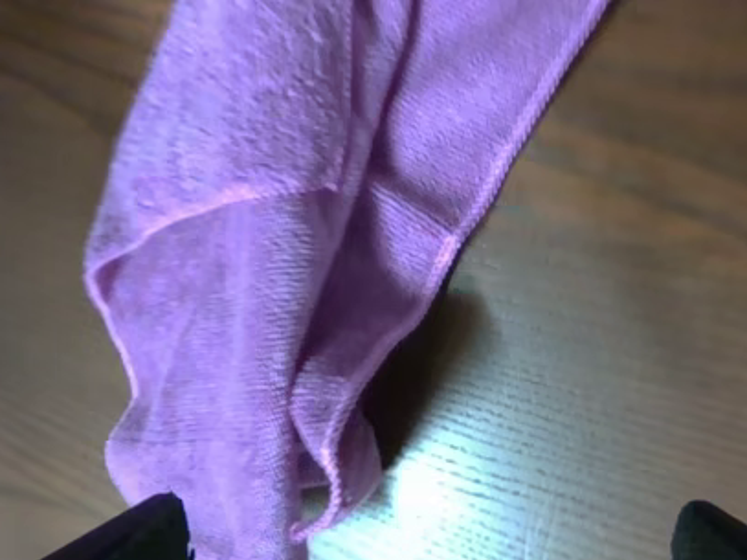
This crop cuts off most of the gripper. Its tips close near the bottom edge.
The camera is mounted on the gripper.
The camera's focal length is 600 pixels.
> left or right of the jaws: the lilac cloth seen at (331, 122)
left
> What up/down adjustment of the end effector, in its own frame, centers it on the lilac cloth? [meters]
0.052 up
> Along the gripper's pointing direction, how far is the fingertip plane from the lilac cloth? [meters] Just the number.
0.123
